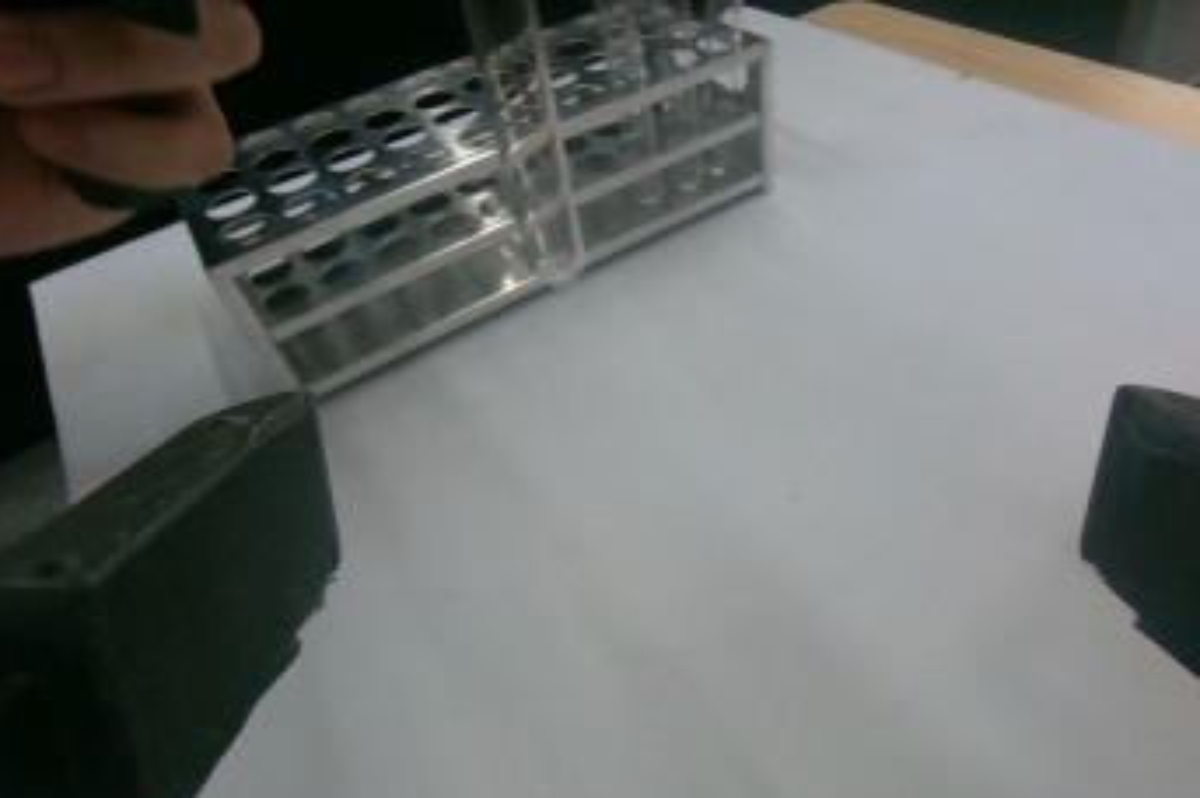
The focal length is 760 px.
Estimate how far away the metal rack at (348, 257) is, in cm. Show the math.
True size: about 23.9 cm
Edge pixels: (222, 294), (761, 43)
Size in the image = sqrt((761 - 222)^2 + (294 - 43)^2) = 595 px
Depth = focal length * true size / size in the image = 760 * 23.9 / 595 = 30.5 cm
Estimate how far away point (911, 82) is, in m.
0.447
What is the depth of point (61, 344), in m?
0.364
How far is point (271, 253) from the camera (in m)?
0.261
